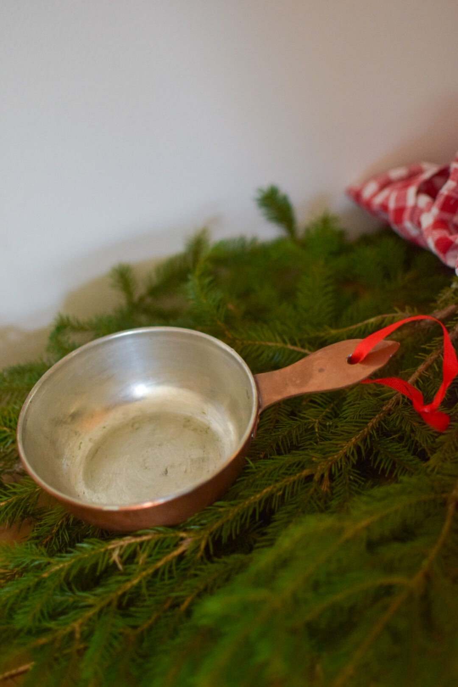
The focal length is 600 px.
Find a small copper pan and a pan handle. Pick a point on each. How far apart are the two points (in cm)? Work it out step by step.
Small copper pan: pixel (160, 420), depth ≈ 37.3 cm
Pan handle: pixel (322, 372), depth ≈ 31.7 cm
Offset across the image ≈ 9.8 cm
Depth offset = 37.3 - 31.7 = 5.6 cm
Distance = sqrt(offset across the image^2 + depth offset^2) = sqrt(9.8^2 + 5.6^2) = 11.3 cm
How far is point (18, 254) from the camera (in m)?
0.389
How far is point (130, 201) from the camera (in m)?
0.402
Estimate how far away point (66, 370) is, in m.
0.358
